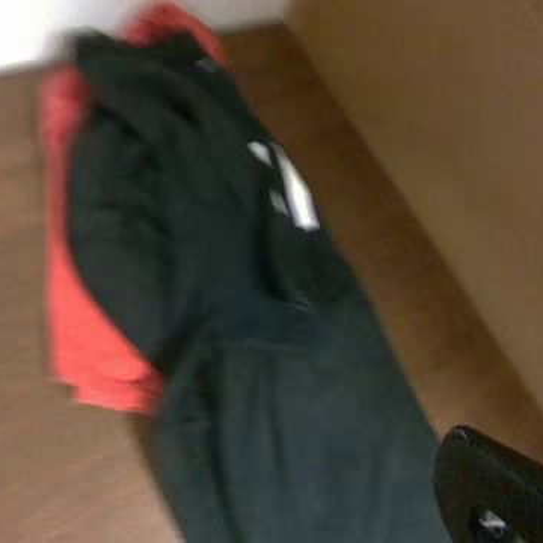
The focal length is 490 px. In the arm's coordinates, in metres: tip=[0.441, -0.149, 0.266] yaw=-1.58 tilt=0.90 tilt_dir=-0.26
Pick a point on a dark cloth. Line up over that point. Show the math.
Dark cloth: pixel (296, 438)
Going straight down, the gripper lands at: (87, 481)
Error right in the picture ≈ 0.154 m
Error up in the picture ≈ 0.033 m
Picture right, in the arm's axes = (cos(yaw), sin(yaw)) = (cos(-1.58), sin(-1.58)) = (-0.009, -1.000)
Picture up, in the arm's axes = (-sin(yaw), cos(yaw)) = (1.000, -0.009)
Move = error right × picture right + error up × picture up = 0.154 × (-0.009, -1.000) + 0.033 × (1.000, -0.009) = (0.032, -0.154) m
Goal = tip + move = (0.441, -0.149) + (0.032, -0.154) = (0.473, -0.303) m
Distance to move = √(0.032² + (-0.154)²) = 0.157 m
Lined up to begin with (within 0.02 m)? 0.157 ≥ 0.02, so no
